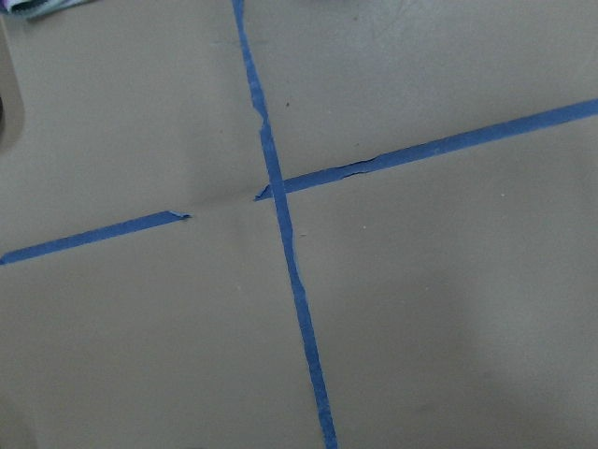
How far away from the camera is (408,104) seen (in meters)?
0.29

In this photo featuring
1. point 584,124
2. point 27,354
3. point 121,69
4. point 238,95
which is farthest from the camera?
point 27,354

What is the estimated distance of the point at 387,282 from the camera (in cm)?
30.1

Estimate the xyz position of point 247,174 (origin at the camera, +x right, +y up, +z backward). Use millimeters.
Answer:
(-40, 36, -322)

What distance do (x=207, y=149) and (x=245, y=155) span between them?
31 mm

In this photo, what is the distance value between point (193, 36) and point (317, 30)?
9.6 centimetres

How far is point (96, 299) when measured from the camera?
1.171 ft

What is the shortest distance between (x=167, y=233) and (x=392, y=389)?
0.20 metres

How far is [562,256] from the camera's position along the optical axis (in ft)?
0.90

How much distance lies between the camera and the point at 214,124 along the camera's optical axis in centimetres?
32.7

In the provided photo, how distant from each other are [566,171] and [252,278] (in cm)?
22.3

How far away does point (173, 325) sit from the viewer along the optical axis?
13.43 inches

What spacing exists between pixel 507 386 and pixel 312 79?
0.810 ft

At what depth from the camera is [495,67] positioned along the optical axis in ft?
0.92

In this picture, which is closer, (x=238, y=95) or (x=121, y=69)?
(x=238, y=95)

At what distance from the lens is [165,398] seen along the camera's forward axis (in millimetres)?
345

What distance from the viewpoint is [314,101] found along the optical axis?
12.16 inches

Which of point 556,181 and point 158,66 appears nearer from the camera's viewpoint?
point 556,181

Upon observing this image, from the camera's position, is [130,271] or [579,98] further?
[130,271]

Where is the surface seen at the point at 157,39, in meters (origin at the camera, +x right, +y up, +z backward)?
(-0.111, 0.143, -0.336)

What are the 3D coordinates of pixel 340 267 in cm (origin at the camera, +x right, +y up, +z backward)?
(2.9, -3.2, -30.8)

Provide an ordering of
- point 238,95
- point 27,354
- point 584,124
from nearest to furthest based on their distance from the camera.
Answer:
point 584,124 < point 238,95 < point 27,354

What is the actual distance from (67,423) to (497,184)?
15.40 inches
